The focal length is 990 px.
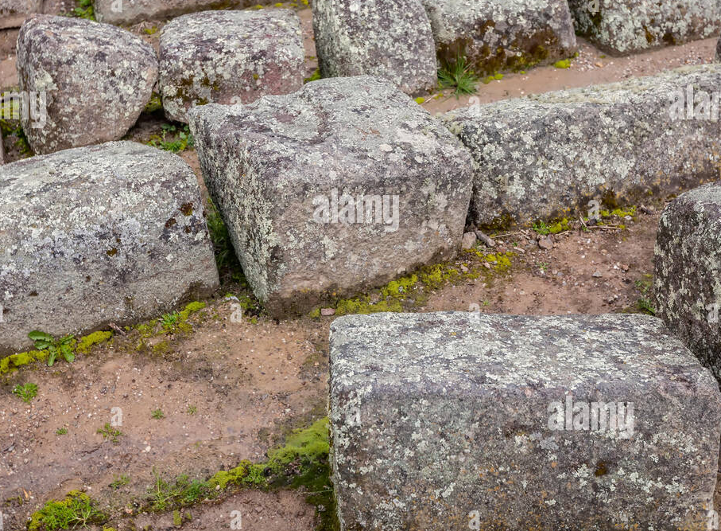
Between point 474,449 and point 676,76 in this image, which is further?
point 676,76

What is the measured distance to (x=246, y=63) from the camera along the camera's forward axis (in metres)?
6.60

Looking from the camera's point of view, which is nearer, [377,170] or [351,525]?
[351,525]

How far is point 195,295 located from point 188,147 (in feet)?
5.52

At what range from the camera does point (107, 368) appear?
16.2ft

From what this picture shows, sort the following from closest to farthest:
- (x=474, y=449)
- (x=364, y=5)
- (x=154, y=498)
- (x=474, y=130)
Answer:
1. (x=474, y=449)
2. (x=154, y=498)
3. (x=474, y=130)
4. (x=364, y=5)

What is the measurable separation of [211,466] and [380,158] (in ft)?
5.71

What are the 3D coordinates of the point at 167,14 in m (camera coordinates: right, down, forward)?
(-1.59, -2.06, 8.06)

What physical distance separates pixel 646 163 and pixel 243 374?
2.66 metres

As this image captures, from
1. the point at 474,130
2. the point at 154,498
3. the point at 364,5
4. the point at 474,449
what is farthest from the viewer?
the point at 364,5

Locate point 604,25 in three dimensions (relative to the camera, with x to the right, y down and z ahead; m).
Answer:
(1.85, -1.82, 7.47)

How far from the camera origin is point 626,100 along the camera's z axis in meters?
5.69

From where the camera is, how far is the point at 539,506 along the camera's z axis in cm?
357

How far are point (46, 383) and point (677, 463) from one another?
118 inches

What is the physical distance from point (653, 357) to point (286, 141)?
221 cm

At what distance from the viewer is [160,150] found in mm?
5321

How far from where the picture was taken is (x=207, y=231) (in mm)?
5123

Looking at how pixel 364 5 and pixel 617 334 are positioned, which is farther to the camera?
pixel 364 5

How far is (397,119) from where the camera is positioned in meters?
5.35

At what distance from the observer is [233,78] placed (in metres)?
6.60

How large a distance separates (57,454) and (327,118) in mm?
2206

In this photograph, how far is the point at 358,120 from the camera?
531 cm

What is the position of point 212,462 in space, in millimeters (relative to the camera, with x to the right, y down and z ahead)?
(-663, 883, 4432)
